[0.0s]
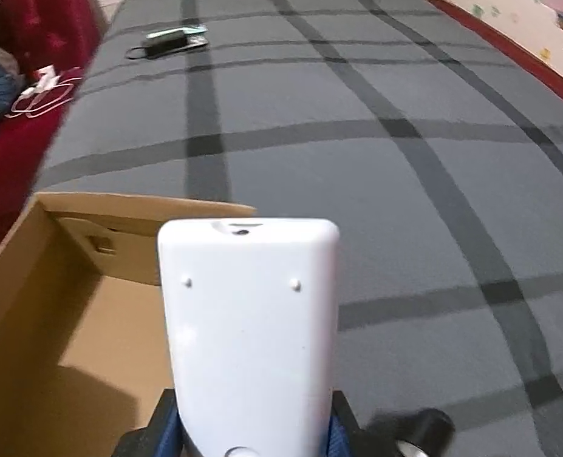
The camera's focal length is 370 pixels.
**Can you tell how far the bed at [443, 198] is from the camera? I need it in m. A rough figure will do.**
0.45 m

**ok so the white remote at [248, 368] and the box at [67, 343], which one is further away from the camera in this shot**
the box

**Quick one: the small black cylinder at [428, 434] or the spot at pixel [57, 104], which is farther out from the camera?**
the spot at pixel [57, 104]

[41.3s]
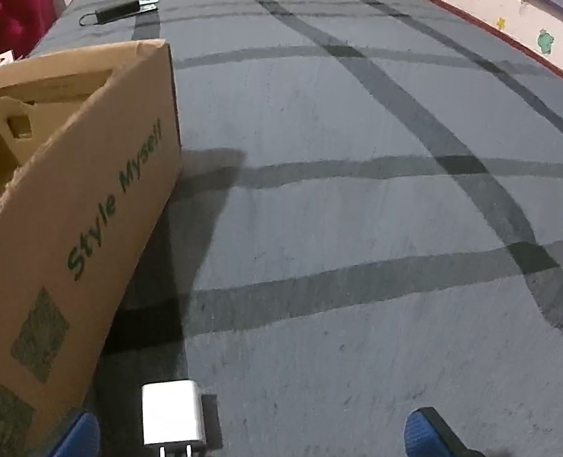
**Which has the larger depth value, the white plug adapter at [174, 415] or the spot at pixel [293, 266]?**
the spot at pixel [293, 266]

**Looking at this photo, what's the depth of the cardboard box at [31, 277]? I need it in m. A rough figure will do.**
0.12 m

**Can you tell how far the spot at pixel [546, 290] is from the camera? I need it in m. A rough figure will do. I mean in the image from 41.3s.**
0.23 m

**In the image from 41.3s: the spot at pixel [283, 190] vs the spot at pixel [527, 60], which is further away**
the spot at pixel [527, 60]

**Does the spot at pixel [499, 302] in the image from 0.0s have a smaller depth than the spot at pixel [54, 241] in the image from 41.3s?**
no

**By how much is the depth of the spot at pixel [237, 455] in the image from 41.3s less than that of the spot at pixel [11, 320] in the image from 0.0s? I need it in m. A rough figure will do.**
0.11 m

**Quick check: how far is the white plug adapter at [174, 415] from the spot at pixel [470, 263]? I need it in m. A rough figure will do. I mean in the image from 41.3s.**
0.22 m

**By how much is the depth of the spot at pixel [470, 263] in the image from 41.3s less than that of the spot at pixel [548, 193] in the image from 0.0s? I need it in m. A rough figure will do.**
0.22 m

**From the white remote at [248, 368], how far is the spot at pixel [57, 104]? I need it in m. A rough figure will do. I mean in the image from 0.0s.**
1.35 m

